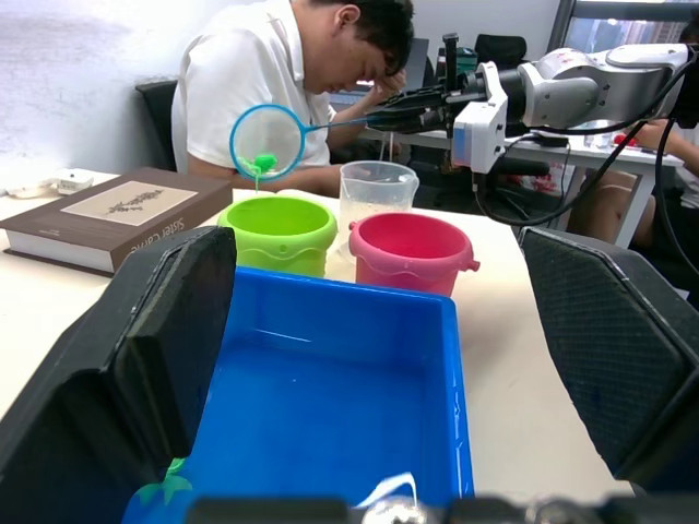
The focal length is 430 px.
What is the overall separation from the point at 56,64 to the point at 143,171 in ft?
0.831

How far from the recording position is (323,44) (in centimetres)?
88.2

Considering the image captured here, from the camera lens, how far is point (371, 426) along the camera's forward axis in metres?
0.288

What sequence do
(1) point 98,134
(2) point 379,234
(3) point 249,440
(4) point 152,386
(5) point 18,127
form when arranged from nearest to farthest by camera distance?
1. (4) point 152,386
2. (3) point 249,440
3. (2) point 379,234
4. (5) point 18,127
5. (1) point 98,134

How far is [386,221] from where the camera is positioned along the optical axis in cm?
42.2

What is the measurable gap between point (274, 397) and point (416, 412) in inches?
3.99

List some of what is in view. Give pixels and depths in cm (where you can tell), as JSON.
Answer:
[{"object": "clear cup", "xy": [377, 195]}, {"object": "person", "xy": [296, 76], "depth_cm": 89.1}]

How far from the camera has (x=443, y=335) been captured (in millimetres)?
276

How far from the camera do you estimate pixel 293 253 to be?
1.210 feet

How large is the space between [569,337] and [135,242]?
1.611ft

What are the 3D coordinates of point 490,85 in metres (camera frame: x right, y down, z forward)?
(0.116, -0.139, 0.339)

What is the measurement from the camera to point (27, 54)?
0.666m

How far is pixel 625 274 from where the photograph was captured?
6.7cm

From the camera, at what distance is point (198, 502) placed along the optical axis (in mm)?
45

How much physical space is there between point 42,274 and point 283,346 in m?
0.304

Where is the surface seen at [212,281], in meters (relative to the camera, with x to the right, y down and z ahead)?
(-0.025, 0.004, 0.081)

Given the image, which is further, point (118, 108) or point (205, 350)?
point (118, 108)

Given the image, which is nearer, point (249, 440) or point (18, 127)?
point (249, 440)
